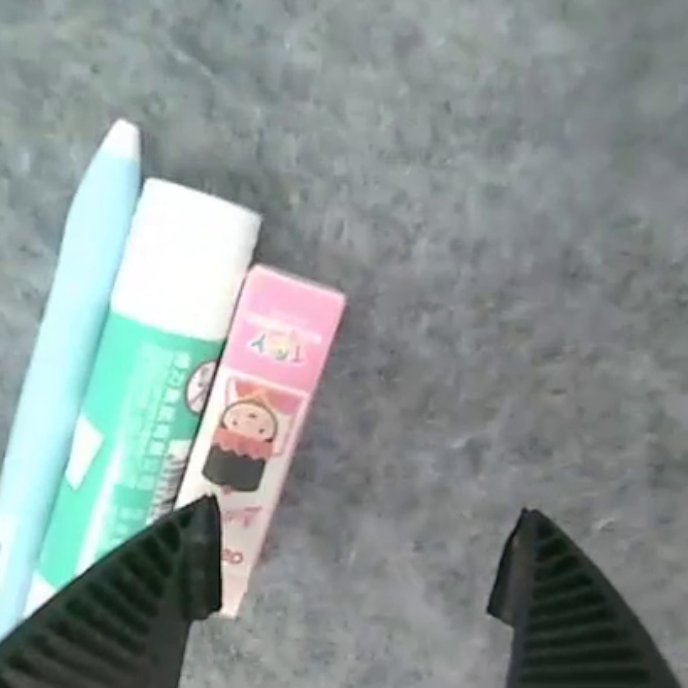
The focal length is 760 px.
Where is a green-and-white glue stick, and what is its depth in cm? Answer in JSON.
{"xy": [148, 404], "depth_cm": 12.9}
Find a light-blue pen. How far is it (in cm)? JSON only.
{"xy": [56, 386], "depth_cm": 13.7}
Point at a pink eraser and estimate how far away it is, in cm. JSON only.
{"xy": [266, 414], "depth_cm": 13.2}
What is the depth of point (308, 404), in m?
0.135
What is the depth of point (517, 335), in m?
0.144
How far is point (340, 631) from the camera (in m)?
0.151
